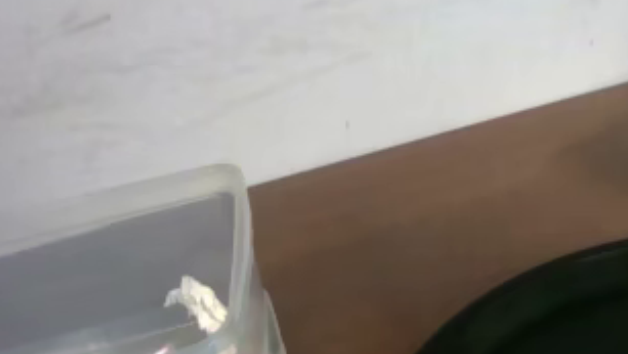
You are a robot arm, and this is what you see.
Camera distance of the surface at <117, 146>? 24.0 inches
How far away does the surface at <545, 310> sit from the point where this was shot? 14.7 inches
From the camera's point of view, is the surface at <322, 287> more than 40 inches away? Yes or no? No
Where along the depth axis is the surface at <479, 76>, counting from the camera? 25.5 inches
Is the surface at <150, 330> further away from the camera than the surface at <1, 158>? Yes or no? No
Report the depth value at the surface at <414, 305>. 16.4 inches
